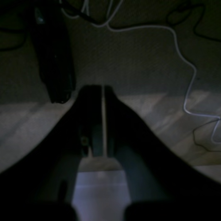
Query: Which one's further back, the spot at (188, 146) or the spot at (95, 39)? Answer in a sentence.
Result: Depth comparison of the spot at (188, 146) and the spot at (95, 39): the farther is the spot at (188, 146).
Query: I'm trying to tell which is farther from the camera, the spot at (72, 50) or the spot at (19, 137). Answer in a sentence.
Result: Between the spot at (19, 137) and the spot at (72, 50), the one that lies farther from the camera is the spot at (19, 137).
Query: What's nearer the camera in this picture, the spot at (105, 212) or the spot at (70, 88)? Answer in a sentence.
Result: When the spot at (105, 212) and the spot at (70, 88) are compared by distance to the camera, the closer is the spot at (70, 88).
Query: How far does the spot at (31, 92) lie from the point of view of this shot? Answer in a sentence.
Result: Seen from the camera, the spot at (31, 92) lies at a depth of 27.4in.
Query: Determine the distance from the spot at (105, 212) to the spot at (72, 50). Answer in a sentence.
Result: The distance of the spot at (105, 212) from the spot at (72, 50) is about 37.4in.
